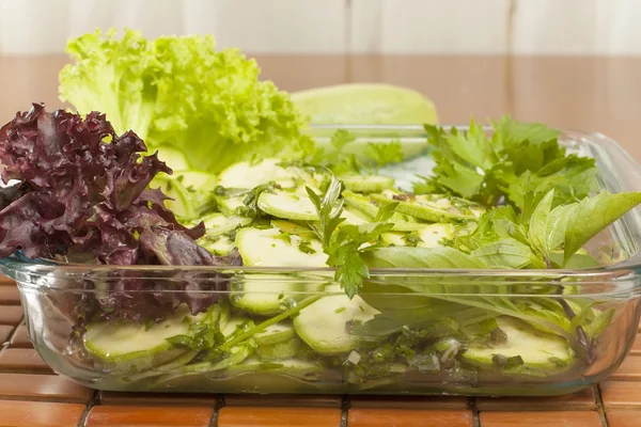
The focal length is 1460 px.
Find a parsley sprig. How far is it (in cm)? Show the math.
Pixel: (506, 164)
Endpoints: (434, 158), (596, 173)
Size in pixels = √((596 − 434)² + (173 − 158)²) = 163 px
True size ≈ 8.5 cm
Depth = focal length × true size ÷ size in pixels = 1460 × 8.5 ÷ 163 = 76.1 cm
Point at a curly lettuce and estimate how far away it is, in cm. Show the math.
Pixel: (183, 97)
Endpoints: (67, 50), (311, 140)
Size in pixels = √((311 − 67)² + (140 − 50)²) = 260 px
True size ≈ 14.1 cm
Depth = focal length × true size ÷ size in pixels = 1460 × 14.1 ÷ 260 = 79.2 cm
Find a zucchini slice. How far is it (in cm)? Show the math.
Pixel: (137, 342)
Endpoints: (87, 349), (201, 318)
Size in pixels = √((201 − 87)² + (349 − 318)²) = 118 px
True size ≈ 4.9 cm
Depth = focal length × true size ÷ size in pixels = 1460 × 4.9 ÷ 118 = 60.6 cm
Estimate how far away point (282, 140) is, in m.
0.830
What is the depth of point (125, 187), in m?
0.623
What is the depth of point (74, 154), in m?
0.620
